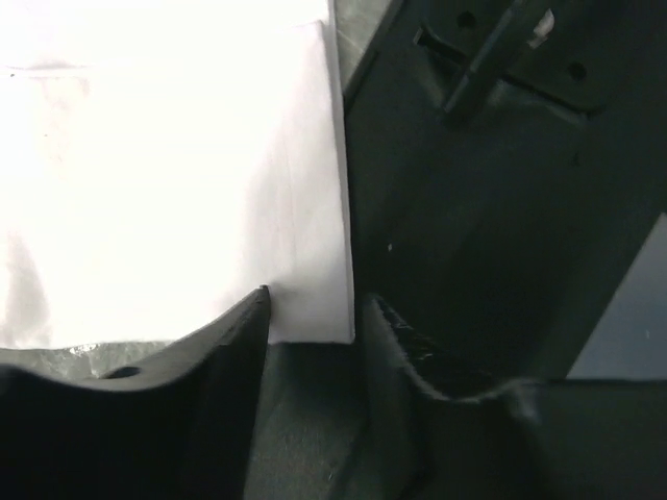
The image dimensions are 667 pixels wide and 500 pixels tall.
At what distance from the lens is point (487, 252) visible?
14.5cm

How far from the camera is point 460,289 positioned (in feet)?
0.480

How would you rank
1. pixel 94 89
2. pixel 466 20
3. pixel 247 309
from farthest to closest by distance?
1. pixel 94 89
2. pixel 466 20
3. pixel 247 309

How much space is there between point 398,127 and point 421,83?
18 mm

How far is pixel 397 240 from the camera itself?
0.492 feet

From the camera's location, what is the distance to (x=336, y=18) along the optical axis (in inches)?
6.03

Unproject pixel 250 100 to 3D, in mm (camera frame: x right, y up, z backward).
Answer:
(-32, 59, -157)

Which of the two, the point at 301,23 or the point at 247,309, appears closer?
the point at 247,309

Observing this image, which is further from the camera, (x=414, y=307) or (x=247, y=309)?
(x=414, y=307)

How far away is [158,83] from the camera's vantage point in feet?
0.533

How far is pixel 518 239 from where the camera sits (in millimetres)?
143

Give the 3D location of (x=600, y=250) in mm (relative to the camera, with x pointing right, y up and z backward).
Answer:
(93, 1, -140)

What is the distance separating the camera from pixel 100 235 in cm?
16.7

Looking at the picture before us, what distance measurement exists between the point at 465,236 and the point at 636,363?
0.072m

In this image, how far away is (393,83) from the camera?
0.491ft

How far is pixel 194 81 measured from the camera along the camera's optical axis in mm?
161

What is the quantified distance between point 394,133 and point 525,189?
0.166 feet

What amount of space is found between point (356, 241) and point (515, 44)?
8.5 cm

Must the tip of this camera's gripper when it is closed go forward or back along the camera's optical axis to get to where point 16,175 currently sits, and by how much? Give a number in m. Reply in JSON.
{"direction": "forward", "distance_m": 0.022}

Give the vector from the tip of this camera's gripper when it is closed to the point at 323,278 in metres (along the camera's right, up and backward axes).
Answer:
(0.003, 0.008, -0.003)

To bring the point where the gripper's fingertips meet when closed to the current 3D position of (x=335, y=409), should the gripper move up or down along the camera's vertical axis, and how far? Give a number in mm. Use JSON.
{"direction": "down", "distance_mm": 42}

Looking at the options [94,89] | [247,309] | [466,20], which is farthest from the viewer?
[94,89]

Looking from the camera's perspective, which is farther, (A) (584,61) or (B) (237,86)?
(B) (237,86)

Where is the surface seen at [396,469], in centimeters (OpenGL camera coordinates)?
(1.1, -3.5, -6.6)

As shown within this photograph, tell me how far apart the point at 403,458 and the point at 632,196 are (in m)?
0.129

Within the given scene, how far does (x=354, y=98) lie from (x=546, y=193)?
0.252 feet

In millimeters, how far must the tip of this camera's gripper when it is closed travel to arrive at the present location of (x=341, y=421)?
47
